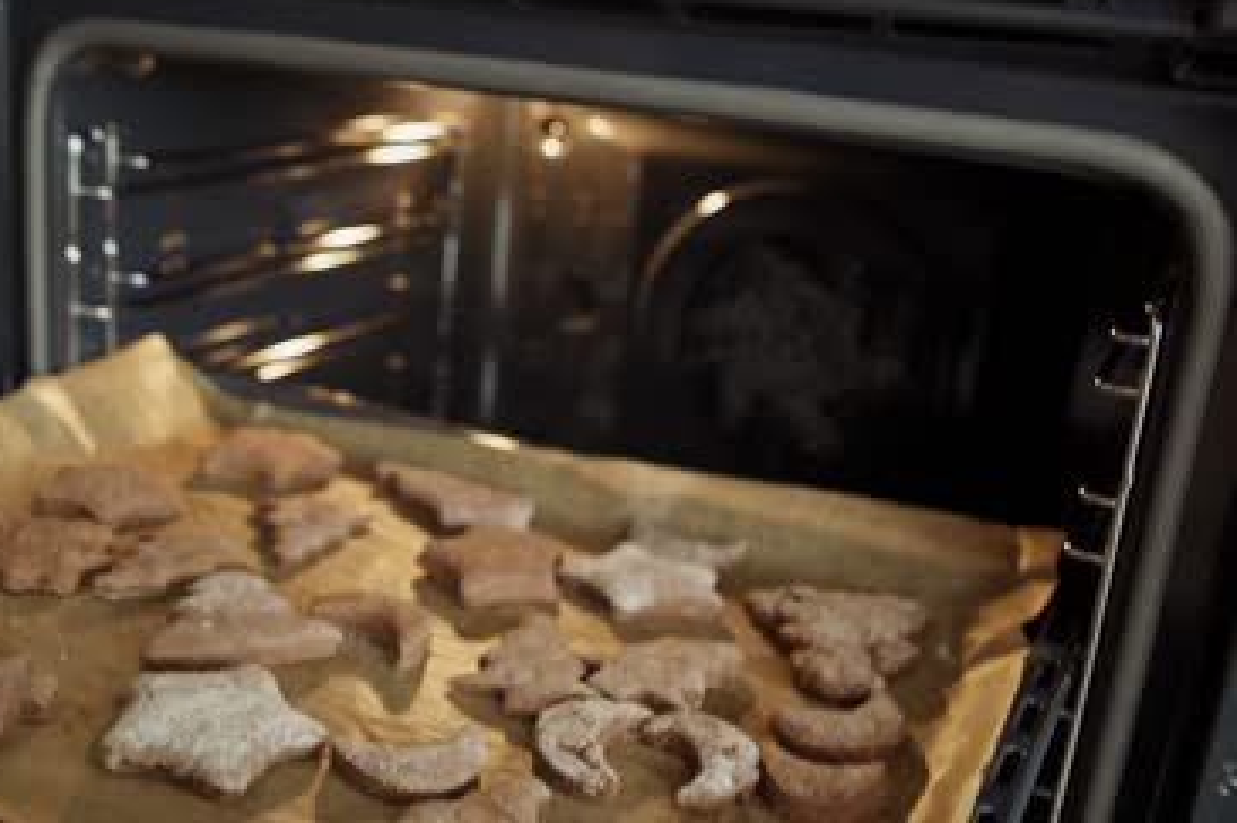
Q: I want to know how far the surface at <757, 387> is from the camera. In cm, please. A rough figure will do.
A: The camera is 100 cm from the surface at <757, 387>.
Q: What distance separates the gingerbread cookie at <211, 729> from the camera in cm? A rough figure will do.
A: Looks like 72 cm.
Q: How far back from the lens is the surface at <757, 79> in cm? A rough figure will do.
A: Around 72 cm.
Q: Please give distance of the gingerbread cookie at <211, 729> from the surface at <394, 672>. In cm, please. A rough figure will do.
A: approx 8 cm
